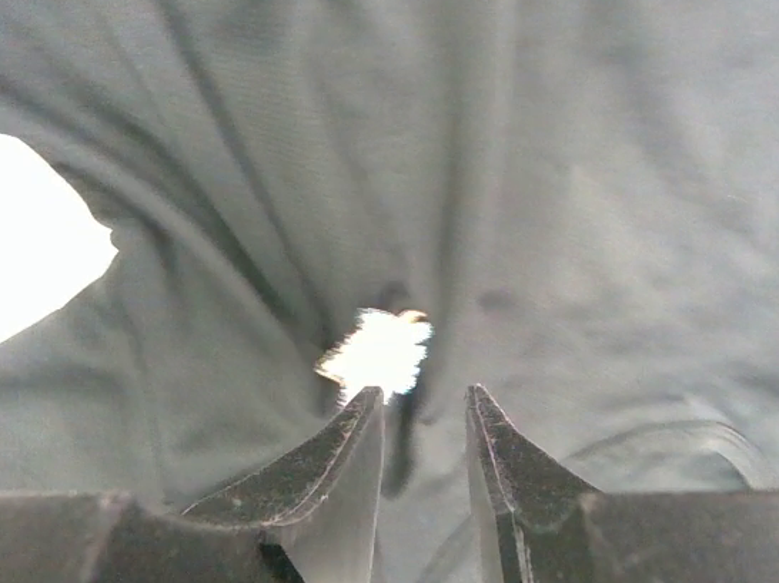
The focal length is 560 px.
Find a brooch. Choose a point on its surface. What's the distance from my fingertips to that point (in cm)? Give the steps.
Where the fingertips would meet: pixel (423, 397), depth ≈ 14.9 cm
Brooch: pixel (374, 352), depth ≈ 18.9 cm
Ahead = object depth - fingertip depth = 18.9 - 14.9 = 4.0 cm
Right of the fingertips ≈ -1.8 cm
Down from the fingertips ≈ -1.0 cm
Total distance = √(ahead² + right² + down²) = √(4.0² + (-1.8)² + (-1.0)²) = 4.5 cm
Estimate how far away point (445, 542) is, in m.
0.238
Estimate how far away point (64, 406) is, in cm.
16.1
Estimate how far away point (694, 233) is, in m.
0.213
